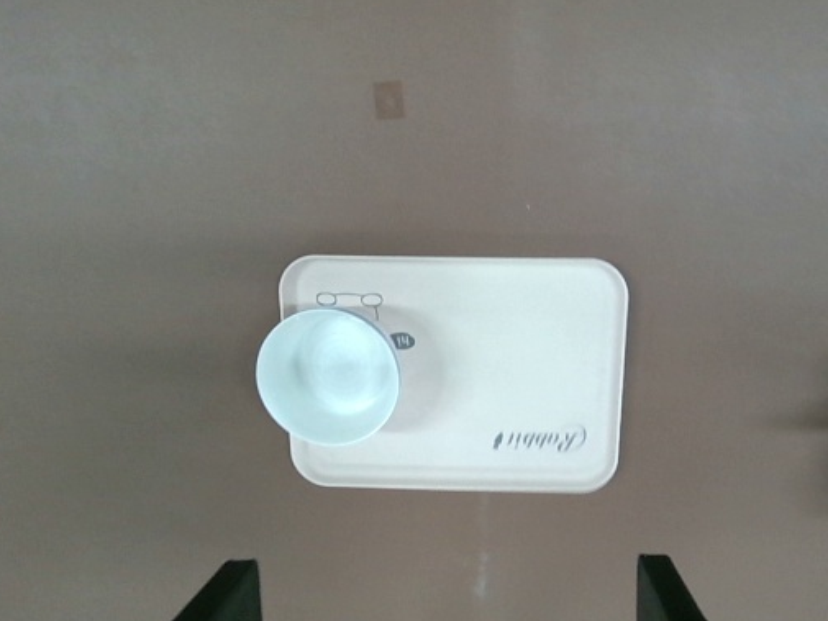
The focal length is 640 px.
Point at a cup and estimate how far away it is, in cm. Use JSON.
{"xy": [328, 366], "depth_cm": 56.6}
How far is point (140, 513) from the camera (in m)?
0.623
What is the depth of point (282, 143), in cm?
53.6
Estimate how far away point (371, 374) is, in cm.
56.4
